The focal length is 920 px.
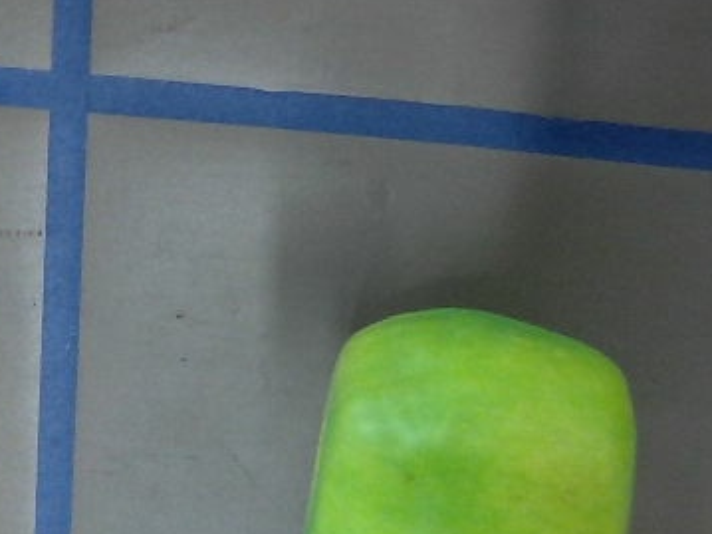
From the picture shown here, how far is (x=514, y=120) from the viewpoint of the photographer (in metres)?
0.235

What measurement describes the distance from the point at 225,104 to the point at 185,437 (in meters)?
0.092

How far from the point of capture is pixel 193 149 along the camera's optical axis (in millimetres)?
240

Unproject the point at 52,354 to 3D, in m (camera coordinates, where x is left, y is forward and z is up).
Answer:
(0.082, 0.253, -0.024)

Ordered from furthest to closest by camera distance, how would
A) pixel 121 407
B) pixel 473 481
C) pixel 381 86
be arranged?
pixel 121 407
pixel 381 86
pixel 473 481

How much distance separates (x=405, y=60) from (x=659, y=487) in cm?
13.6

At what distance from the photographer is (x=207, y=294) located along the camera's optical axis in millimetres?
248

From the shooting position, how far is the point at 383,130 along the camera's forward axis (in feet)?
0.778

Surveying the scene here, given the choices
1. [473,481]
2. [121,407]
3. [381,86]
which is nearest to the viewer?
[473,481]

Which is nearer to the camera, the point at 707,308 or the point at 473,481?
the point at 473,481

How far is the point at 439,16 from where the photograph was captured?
0.757ft

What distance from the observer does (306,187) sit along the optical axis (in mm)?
241

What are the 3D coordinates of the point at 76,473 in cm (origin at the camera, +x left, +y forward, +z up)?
(7.8, 26.0, -5.7)

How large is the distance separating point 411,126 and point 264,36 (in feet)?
0.144

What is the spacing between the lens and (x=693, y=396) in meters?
0.247

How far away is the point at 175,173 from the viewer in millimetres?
242

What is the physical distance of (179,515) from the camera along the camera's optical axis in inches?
10.28

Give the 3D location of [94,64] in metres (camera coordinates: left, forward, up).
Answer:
(0.067, 0.237, 0.052)

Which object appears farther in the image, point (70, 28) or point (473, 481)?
point (70, 28)

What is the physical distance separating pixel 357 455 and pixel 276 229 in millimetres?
74

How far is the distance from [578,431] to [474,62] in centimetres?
9.8

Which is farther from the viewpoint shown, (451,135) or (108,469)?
(108,469)

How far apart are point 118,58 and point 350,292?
3.36 inches
